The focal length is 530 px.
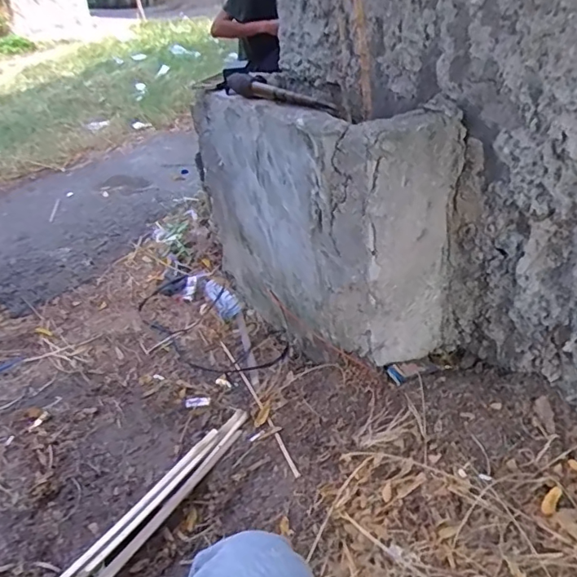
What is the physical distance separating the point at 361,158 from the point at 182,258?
3.123ft

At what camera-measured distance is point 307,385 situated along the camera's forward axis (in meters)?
1.22

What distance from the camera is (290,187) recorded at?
1096mm

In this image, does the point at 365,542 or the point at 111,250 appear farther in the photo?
the point at 111,250

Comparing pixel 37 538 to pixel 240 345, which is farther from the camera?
pixel 240 345

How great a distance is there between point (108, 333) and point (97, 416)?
310 millimetres

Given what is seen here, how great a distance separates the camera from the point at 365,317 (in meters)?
1.09

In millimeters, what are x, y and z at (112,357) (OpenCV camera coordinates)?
(-483, 189, 1459)

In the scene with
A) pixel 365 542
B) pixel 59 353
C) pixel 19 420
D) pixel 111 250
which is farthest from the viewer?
pixel 111 250

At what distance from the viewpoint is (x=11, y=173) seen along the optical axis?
2567 millimetres

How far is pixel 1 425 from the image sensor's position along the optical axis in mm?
1303

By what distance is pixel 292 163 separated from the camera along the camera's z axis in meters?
1.05

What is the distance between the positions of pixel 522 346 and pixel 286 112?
2.169 feet

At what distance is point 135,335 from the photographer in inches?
59.44

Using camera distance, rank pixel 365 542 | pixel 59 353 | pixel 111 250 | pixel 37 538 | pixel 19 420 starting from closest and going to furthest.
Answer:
pixel 365 542 → pixel 37 538 → pixel 19 420 → pixel 59 353 → pixel 111 250

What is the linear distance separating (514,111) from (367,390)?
0.60 m

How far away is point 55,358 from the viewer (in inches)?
58.25

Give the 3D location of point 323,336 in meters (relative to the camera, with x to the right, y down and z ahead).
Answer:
(0.079, 0.110, 1.203)

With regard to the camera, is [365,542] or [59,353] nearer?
[365,542]

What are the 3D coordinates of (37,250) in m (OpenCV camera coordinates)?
(-0.875, -0.132, 1.854)

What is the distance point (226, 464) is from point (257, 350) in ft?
1.16

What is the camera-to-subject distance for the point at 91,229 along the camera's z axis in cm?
197.0

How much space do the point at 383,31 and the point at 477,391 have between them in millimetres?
759
